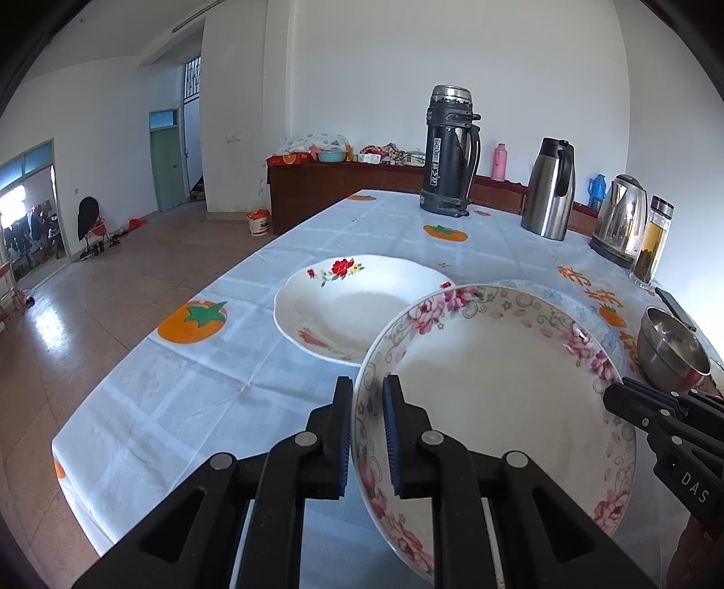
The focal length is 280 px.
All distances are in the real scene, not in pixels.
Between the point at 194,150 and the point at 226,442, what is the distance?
645.9 cm

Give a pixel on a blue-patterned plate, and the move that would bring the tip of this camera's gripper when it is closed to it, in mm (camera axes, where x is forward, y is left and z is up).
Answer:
(593,312), offset (111, -263, 34)

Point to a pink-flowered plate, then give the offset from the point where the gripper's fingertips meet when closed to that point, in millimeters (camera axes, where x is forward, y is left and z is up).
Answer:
(497, 407), offset (10, -76, -20)

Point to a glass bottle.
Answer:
(654, 240)

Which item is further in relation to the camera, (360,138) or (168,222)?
(168,222)

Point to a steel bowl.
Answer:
(674, 349)

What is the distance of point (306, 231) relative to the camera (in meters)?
0.489

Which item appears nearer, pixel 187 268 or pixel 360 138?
pixel 187 268

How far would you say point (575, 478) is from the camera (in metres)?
0.099

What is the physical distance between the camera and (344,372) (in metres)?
0.213

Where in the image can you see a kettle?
(620,222)

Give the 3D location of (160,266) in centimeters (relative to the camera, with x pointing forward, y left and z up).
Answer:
(222.6, 205.7, 45.9)

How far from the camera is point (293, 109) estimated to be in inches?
94.77

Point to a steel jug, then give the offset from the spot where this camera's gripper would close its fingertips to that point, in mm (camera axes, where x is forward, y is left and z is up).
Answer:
[547,190], offset (389, -441, 328)

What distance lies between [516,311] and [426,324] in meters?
0.065

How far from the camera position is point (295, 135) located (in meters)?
2.580

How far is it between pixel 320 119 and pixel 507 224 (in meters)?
2.678

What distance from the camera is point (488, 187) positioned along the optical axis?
6.397ft

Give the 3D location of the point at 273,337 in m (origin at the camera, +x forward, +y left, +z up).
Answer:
(0.245, 0.084, -0.023)

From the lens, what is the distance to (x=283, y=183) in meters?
2.452

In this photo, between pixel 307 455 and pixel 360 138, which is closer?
pixel 307 455

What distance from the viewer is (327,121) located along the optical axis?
94.71 inches

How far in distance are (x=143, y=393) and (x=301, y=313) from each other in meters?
0.166
